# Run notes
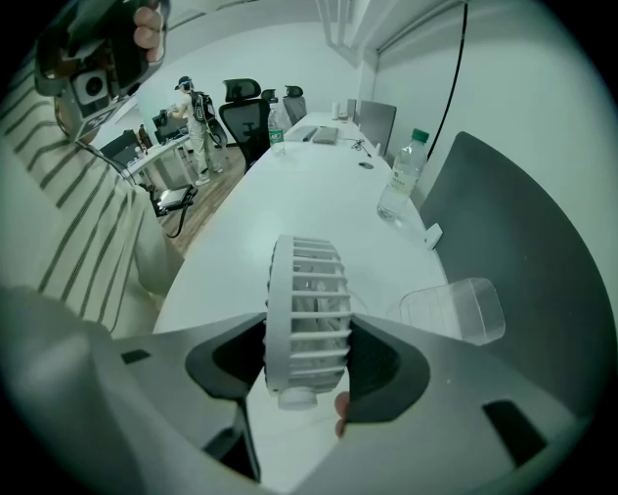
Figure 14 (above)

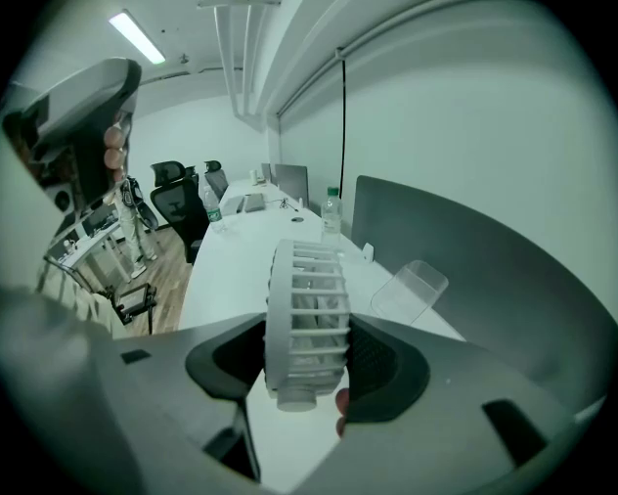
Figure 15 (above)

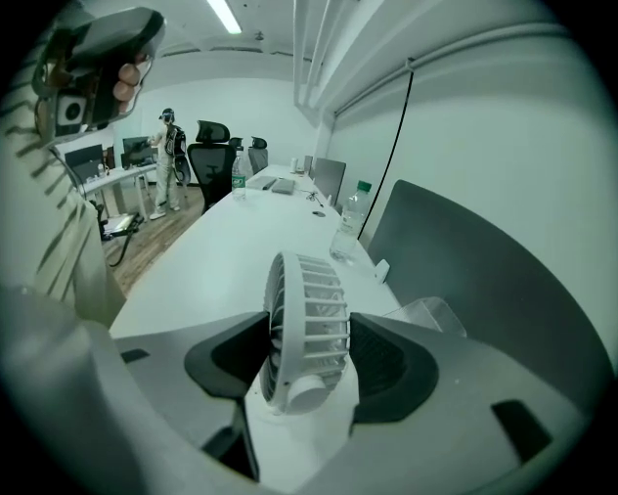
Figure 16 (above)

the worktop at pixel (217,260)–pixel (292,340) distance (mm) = 336
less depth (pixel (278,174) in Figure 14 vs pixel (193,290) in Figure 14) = pixel (193,290) in Figure 14
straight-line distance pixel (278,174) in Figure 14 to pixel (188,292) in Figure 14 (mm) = 461
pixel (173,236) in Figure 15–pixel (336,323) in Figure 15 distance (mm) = 3518
